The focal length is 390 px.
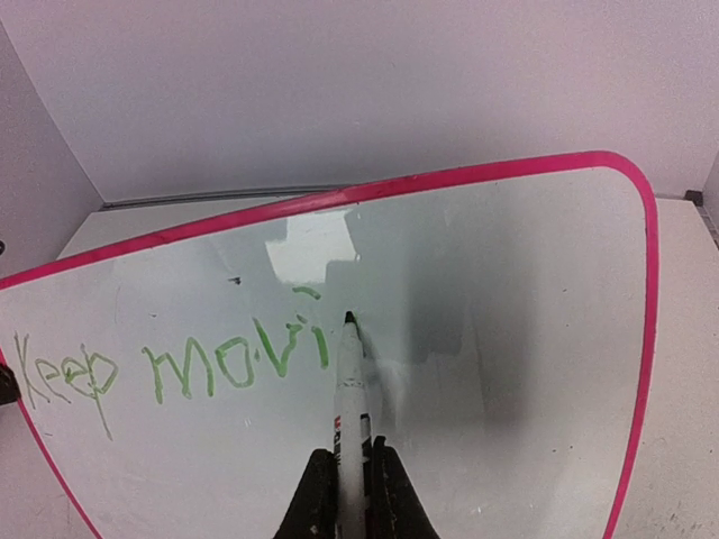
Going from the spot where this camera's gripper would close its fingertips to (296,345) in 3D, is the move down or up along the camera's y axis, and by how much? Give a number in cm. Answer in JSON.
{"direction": "up", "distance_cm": 2.3}

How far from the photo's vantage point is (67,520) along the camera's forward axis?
0.930 ft

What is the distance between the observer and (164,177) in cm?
68.2

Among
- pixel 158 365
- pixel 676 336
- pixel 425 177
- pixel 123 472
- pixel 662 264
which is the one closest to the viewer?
pixel 425 177

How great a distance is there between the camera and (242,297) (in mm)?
140

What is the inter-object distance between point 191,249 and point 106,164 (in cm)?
74.5

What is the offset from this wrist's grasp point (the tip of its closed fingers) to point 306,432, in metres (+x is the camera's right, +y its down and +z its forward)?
(-0.021, 0.017, 0.058)

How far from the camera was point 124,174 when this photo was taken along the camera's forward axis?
69.7cm

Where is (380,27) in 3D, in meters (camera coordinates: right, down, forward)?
(0.035, -0.291, 0.401)

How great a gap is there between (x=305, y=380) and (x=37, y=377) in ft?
0.53

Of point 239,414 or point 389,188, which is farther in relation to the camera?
point 239,414

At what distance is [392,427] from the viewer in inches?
5.85

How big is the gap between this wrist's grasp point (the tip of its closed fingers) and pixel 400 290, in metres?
0.06

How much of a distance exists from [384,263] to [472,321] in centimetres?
3.9

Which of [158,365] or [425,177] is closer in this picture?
[425,177]

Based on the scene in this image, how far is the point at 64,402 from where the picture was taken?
0.16 m

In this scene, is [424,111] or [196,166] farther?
[196,166]

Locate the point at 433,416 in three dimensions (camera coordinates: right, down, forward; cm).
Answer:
(3.3, 5.9, 14.6)

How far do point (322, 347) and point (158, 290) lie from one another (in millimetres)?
70

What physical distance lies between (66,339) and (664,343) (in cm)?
47.5

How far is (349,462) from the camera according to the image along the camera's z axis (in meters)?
0.09

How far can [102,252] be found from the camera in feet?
0.46

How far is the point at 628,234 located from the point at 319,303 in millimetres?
119

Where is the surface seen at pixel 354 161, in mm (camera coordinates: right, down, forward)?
(5, -165, 569)

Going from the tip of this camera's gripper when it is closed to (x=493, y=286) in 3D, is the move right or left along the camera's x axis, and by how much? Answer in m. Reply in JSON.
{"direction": "right", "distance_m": 0.048}

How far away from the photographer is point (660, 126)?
0.38 metres

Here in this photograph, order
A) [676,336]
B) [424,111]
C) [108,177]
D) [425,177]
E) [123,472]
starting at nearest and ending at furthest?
[425,177] < [123,472] < [676,336] < [424,111] < [108,177]
